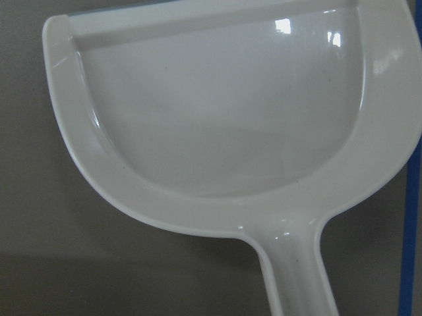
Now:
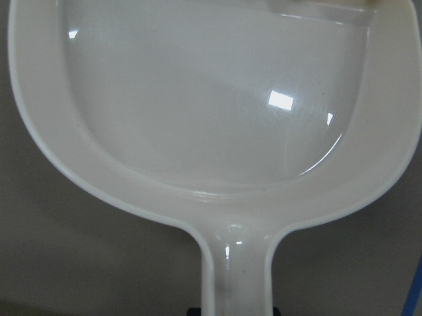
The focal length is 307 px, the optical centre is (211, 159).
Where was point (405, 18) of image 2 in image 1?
out of view
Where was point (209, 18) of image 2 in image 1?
out of view
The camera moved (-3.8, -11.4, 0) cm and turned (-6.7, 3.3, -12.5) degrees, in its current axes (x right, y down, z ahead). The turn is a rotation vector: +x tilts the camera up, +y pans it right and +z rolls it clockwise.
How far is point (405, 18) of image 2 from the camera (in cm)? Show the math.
Match in image 1: out of view, so can't triangulate
Depth ≈ 20.0 cm
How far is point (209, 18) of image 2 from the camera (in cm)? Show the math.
Match in image 1: out of view, so can't triangulate
Depth ≈ 20.5 cm
